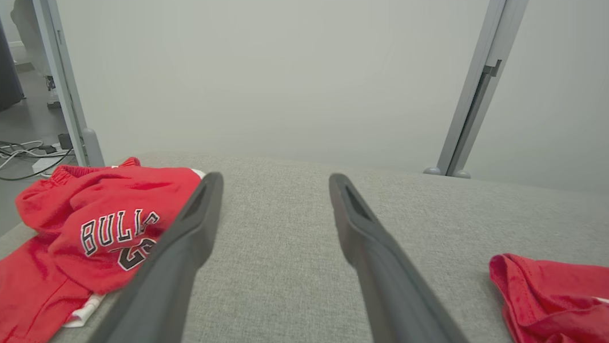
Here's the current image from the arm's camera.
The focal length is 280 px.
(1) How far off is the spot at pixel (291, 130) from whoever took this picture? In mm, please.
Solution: 707 mm
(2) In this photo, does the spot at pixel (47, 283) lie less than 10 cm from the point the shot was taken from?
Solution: no
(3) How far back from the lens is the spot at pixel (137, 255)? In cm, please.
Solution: 22 cm
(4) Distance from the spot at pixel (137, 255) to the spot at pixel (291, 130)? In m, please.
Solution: 0.53 m
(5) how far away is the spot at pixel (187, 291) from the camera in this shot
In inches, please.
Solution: 3 in
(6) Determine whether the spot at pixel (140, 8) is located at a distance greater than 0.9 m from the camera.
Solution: no
